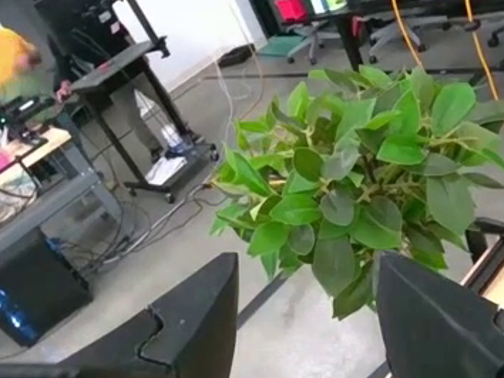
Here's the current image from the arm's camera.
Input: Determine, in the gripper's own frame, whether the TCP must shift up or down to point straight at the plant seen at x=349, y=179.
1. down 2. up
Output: 1
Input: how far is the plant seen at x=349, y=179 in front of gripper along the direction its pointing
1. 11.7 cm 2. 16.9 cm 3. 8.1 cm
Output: 2
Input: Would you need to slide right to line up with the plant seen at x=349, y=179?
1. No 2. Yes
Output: 2
